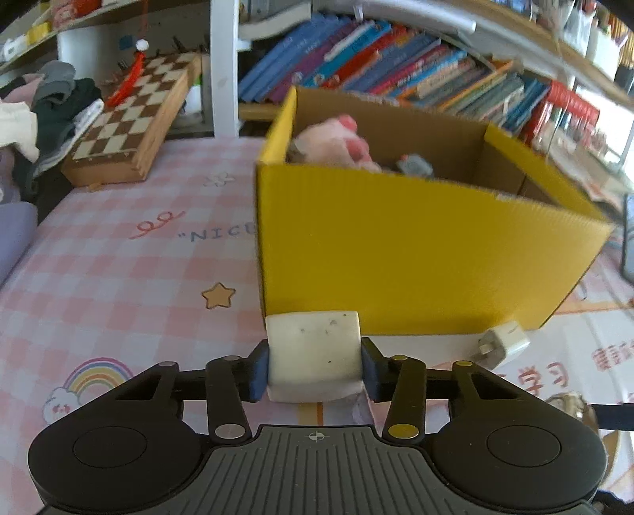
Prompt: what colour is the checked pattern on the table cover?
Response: the checks are pink and white.

Prompt: Give the depth of point (247, 136) relative to the camera. In inches, please. Digits only.
Response: 19.3

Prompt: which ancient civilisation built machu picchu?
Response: the inca built machu picchu.

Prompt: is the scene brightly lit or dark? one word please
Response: bright

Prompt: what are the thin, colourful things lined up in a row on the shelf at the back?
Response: they look like books.

Prompt: Need to know the nearer one: the white rounded block seen at (313, 348) or the chessboard seen at (134, 118).
Response: white rounded block

Prompt: i need the depth for the yellow cardboard box seen at (396, 257)
In inches, please. Digits only.
Response: 5.7

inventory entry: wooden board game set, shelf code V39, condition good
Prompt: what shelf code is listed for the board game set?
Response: shelf code V39

